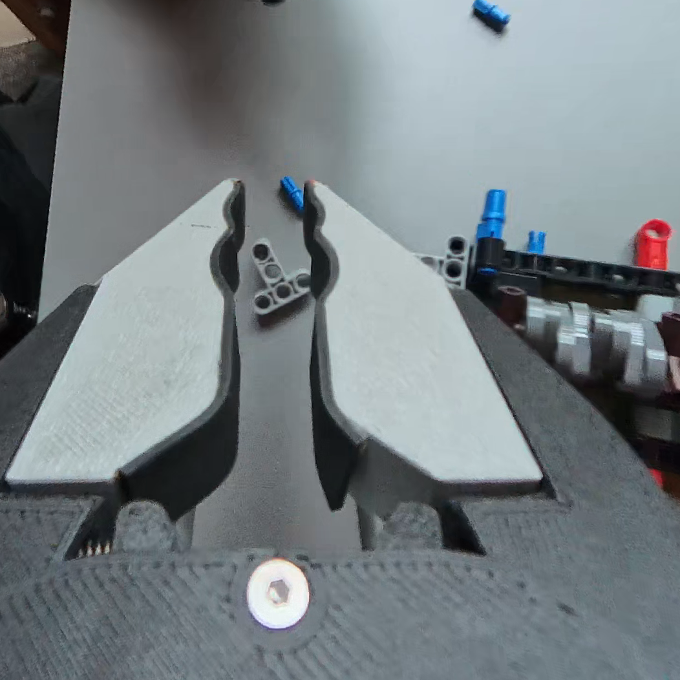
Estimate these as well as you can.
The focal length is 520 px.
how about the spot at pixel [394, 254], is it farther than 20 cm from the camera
No.
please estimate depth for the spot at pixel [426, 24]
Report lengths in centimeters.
Approx. 19.4 cm.
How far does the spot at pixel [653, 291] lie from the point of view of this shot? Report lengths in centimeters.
Approx. 16.5 cm.
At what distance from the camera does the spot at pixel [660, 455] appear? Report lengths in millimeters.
Approx. 163 mm.
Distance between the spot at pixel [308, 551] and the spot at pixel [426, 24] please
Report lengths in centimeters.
Approx. 19.6 cm.
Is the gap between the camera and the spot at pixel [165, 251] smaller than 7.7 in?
Yes.
